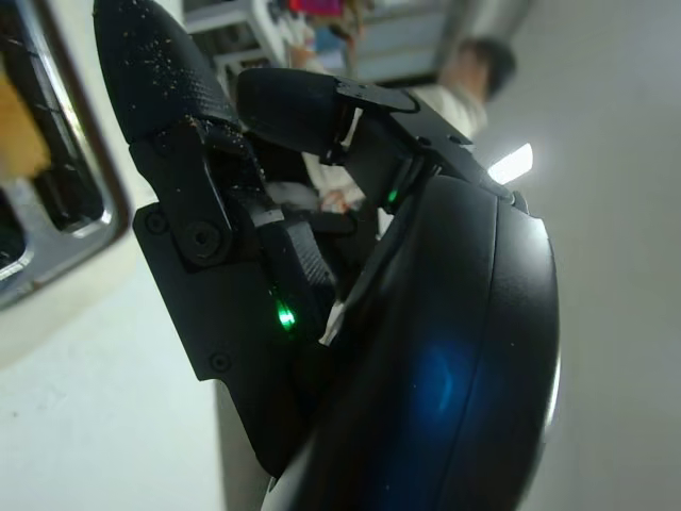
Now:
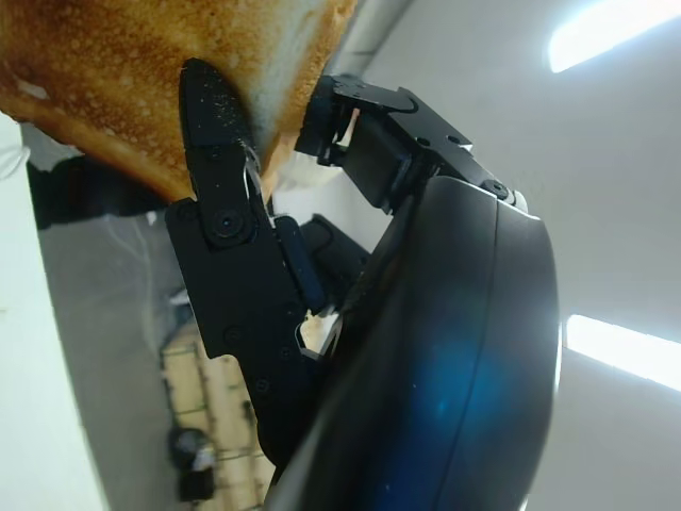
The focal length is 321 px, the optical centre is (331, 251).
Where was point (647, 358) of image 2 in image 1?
out of view
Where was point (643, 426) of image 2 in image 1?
out of view
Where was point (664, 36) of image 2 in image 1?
out of view
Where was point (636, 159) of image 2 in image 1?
out of view
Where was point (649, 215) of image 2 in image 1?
out of view
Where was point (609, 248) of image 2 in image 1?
out of view
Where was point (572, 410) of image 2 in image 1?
out of view
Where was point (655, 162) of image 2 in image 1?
out of view
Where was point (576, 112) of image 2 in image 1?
out of view
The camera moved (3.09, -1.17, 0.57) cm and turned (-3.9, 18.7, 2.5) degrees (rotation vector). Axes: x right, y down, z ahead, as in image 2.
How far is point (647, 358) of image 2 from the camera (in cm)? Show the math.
Match in image 1: out of view, so can't triangulate
Estimated depth ≈ 188.8 cm
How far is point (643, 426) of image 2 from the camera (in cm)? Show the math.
Match in image 1: out of view, so can't triangulate
Estimated depth ≈ 189.3 cm
